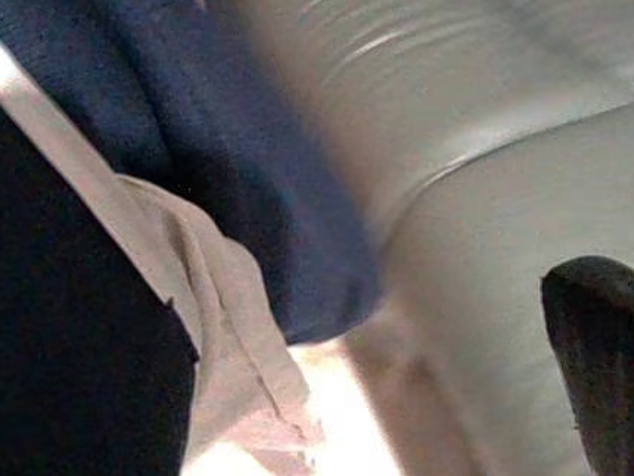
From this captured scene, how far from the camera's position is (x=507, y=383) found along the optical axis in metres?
0.390

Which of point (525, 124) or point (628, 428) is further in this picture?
point (525, 124)

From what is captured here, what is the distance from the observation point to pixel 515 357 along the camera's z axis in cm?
39.0

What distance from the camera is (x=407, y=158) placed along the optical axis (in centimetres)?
47.3

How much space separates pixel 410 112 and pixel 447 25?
4.53 inches

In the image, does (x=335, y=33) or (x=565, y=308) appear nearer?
(x=565, y=308)

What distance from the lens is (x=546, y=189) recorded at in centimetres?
44.3

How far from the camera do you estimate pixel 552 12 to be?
1.833ft

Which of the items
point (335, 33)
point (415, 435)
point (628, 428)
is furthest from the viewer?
point (415, 435)

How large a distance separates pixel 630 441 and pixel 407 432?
745mm

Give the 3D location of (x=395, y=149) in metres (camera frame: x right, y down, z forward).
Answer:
(0.063, -0.072, 0.479)

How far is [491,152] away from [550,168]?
0.046 meters

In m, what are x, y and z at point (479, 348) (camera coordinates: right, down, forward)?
(0.112, 0.076, 0.408)

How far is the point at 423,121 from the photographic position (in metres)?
0.482

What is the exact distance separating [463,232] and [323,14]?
0.264 m

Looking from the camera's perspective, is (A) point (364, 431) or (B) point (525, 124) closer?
(B) point (525, 124)

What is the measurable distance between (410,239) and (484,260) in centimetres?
6.3

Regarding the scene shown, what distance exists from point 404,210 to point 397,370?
41.4 centimetres

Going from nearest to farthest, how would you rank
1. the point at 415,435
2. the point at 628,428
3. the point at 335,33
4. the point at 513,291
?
1. the point at 628,428
2. the point at 513,291
3. the point at 335,33
4. the point at 415,435

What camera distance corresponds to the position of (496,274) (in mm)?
415

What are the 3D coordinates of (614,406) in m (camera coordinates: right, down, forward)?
(0.041, 0.023, 0.082)

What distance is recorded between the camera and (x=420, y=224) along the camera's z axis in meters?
0.455

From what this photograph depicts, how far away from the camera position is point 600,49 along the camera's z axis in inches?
20.97
